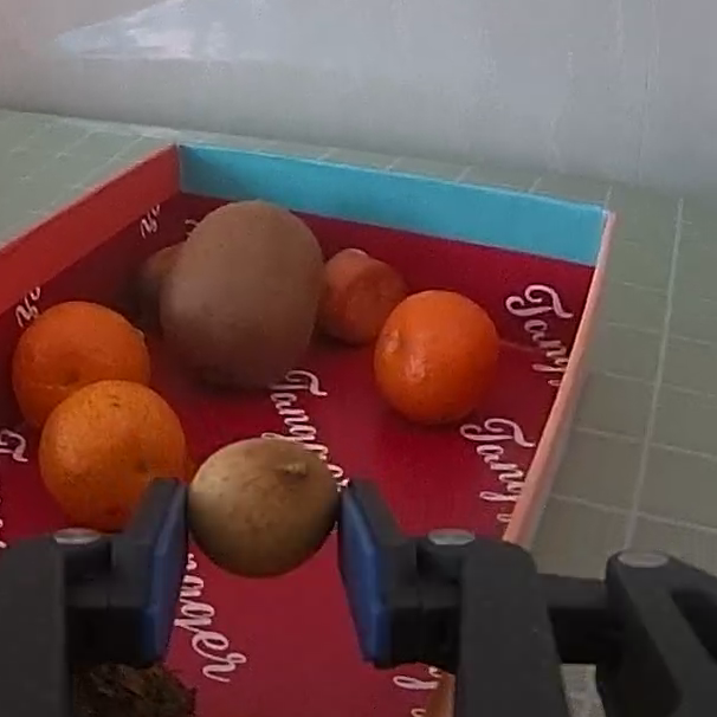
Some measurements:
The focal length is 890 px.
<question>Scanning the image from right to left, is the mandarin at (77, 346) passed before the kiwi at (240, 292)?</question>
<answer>no</answer>
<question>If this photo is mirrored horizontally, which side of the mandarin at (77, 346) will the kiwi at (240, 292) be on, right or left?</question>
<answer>left</answer>
